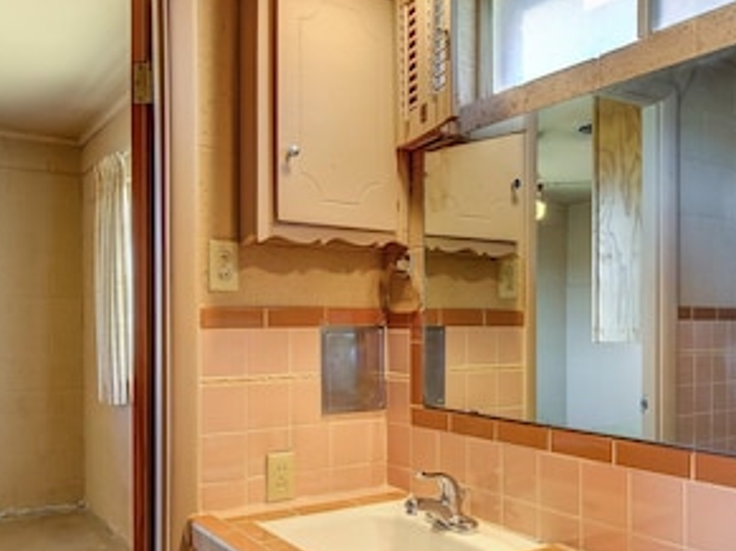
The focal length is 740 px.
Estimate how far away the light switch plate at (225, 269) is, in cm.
168.2
